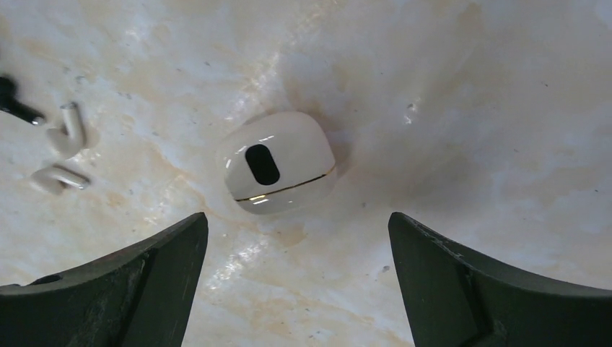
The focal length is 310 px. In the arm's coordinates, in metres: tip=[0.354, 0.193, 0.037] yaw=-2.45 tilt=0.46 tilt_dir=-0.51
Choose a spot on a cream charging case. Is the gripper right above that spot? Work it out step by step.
Cream charging case: pixel (275, 155)
Where the gripper would land: (299, 213)
Offset right in the image ≈ -0.010 m
Offset up in the image ≈ 0.032 m
Image right, in the arm's axes = (cos(yaw), sin(yaw)) = (cos(-2.45), sin(-2.45)) = (-0.770, -0.638)
Image up, in the arm's axes = (-sin(yaw), cos(yaw)) = (0.638, -0.770)
Move = offset right · image right + offset up · image up = -0.010 · (-0.770, -0.638) + 0.032 · (0.638, -0.770) = (0.028, -0.018) m
New position = tip + move = (0.354, 0.193) + (0.028, -0.018) = (0.382, 0.175) m
Distance to move = √(0.028² + (-0.018)²) = 0.033 m
Lined up (within 0.02 m)? 0.033 ≥ 0.02, so no
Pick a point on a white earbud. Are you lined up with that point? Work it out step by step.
White earbud: pixel (66, 144)
Where the gripper would land: (299, 213)
Offset right in the image ≈ -0.132 m
Offset up in the image ≈ 0.024 m
Image right, in the arm's axes = (cos(yaw), sin(yaw)) = (cos(-2.45), sin(-2.45)) = (-0.770, -0.638)
Image up, in the arm's axes = (-sin(yaw), cos(yaw)) = (0.638, -0.770)
Move = offset right · image right + offset up · image up = -0.132 · (-0.770, -0.638) + 0.024 · (0.638, -0.770) = (0.117, 0.066) m
New position = tip + move = (0.354, 0.193) + (0.117, 0.066) = (0.471, 0.259) m
Distance to move = √(0.117² + 0.066²) = 0.134 m
Lined up (within 0.02 m)? 0.134 ≥ 0.02, so no
